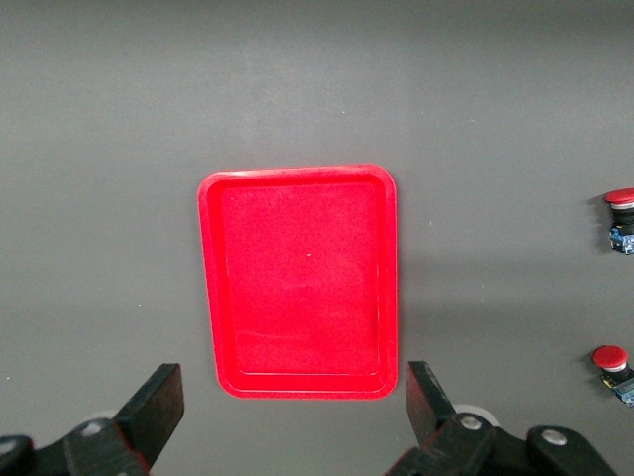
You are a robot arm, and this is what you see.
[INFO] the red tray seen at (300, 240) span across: 26.7 centimeters
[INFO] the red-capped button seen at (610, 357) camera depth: 51.7 centimeters
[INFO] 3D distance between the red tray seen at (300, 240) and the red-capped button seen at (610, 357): 45.2 centimeters
